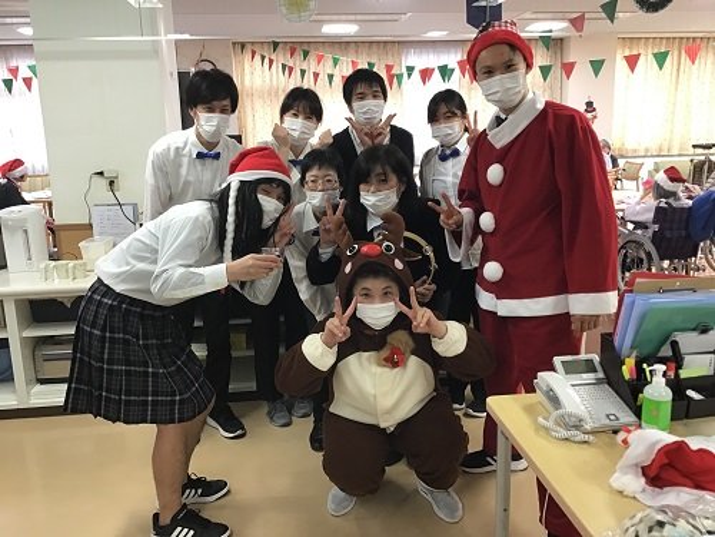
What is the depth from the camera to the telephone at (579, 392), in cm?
155.9
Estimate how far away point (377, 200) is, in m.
2.413
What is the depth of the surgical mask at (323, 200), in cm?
255.2
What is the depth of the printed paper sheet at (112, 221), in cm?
338.0
